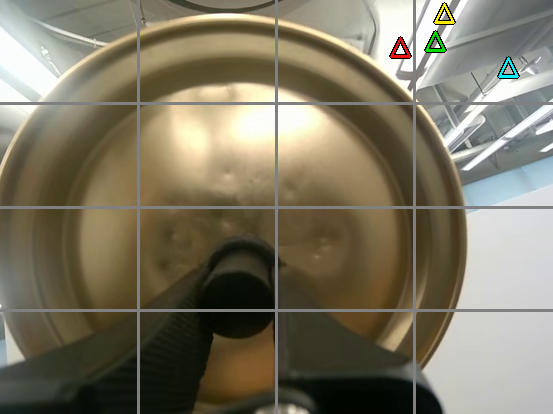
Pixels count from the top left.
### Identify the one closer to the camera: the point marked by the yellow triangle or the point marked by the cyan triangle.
the point marked by the yellow triangle

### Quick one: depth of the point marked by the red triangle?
1.75 m

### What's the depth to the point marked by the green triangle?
1.64 m

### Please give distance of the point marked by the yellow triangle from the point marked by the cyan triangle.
1.90 m

